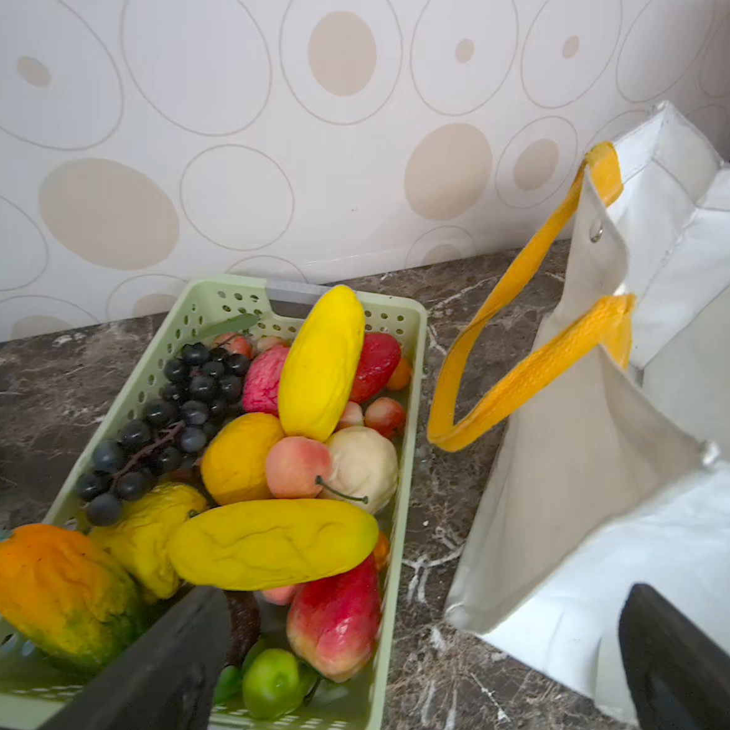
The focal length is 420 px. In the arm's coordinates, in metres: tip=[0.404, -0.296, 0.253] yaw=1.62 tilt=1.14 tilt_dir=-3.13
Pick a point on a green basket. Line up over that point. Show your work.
Green basket: pixel (12, 688)
Going straight down, the gripper lands at: (389, 681)
Offset right in the image ≈ -0.189 m
Offset up in the image ≈ -0.002 m
Image right, in the arm's axes = (cos(yaw), sin(yaw)) = (cos(1.62), sin(1.62)) = (-0.049, 0.999)
Image up, in the arm's axes = (-sin(yaw), cos(yaw)) = (-0.999, -0.049)
Move = offset right × image right + offset up × image up = -0.189 × (-0.049, 0.999) + (-0.002) × (-0.999, -0.049) = (0.011, -0.189) m
New position = tip + move = (0.404, -0.296) + (0.011, -0.189) = (0.415, -0.485) m
Distance to move = √(0.011² + (-0.189)²) = 0.189 m
Already lined up (within 0.02 m)? 0.189 ≥ 0.02, so no
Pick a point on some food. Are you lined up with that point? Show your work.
Food: pixel (253, 546)
Going straight down, the gripper lands at: (389, 681)
Offset right in the image ≈ -0.080 m
Offset up in the image ≈ 0.059 m
Image right, in the arm's axes = (cos(yaw), sin(yaw)) = (cos(1.62), sin(1.62)) = (-0.049, 0.999)
Image up, in the arm's axes = (-sin(yaw), cos(yaw)) = (-0.999, -0.049)
Move = offset right × image right + offset up × image up = -0.080 × (-0.049, 0.999) + 0.059 × (-0.999, -0.049) = (-0.055, -0.083) m
New position = tip + move = (0.404, -0.296) + (-0.055, -0.083) = (0.349, -0.379) m
Distance to move = √((-0.055)² + (-0.083)²) = 0.100 m
Lined up (within 0.02 m)? 0.100 ≥ 0.02, so no
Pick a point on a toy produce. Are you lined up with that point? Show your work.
Toy produce: pixel (332, 628)
Going straight down, the gripper lands at: (389, 681)
Offset right in the image ≈ -0.034 m
Offset up in the image ≈ 0.026 m
Image right, in the arm's axes = (cos(yaw), sin(yaw)) = (cos(1.62), sin(1.62)) = (-0.049, 0.999)
Image up, in the arm's axes = (-sin(yaw), cos(yaw)) = (-0.999, -0.049)
Move = offset right × image right + offset up × image up = -0.034 × (-0.049, 0.999) + 0.026 × (-0.999, -0.049) = (-0.024, -0.035) m
New position = tip + move = (0.404, -0.296) + (-0.024, -0.035) = (0.380, -0.331) m
Distance to move = √((-0.024)² + (-0.035)²) = 0.042 m
Lined up (within 0.02 m)? 0.042 ≥ 0.02, so no
